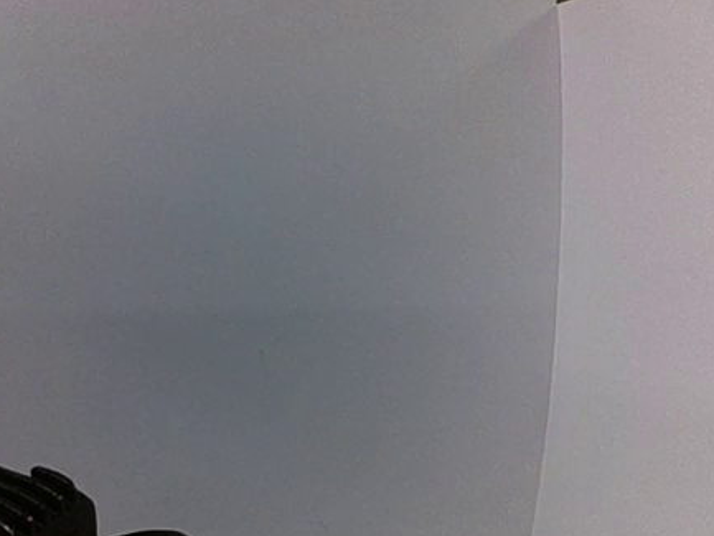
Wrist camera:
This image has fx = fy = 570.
What's the camera depth reading for the surface at (2, 296)? Tell me briefly. -> Approximately 363 mm.
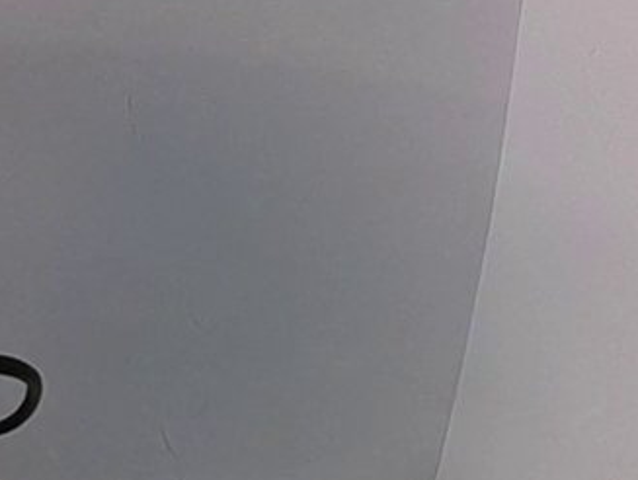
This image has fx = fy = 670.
What's the camera depth reading for the surface at (12, 2)? Tell me briefly. -> Approximately 411 mm.
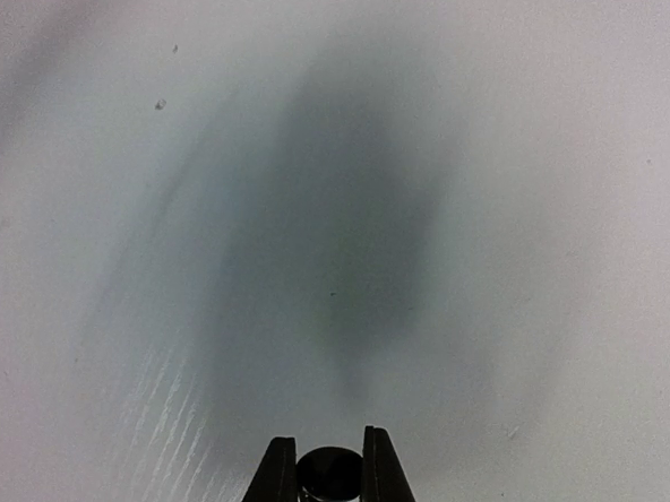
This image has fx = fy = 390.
What's the camera depth reading for the surface at (190, 319)? Tell me briefly. -> Approximately 123 mm.
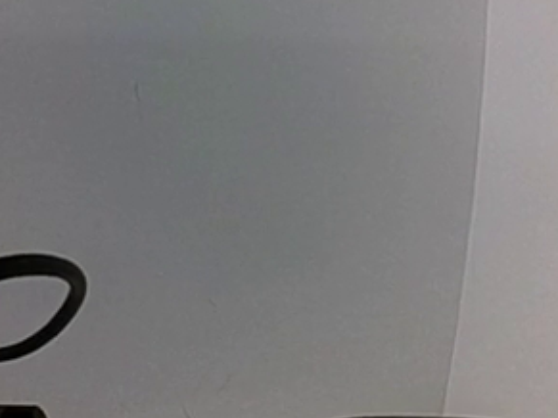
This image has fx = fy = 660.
What's the camera depth reading for the surface at (363, 144)? Tell me briefly. -> Approximately 608 mm.
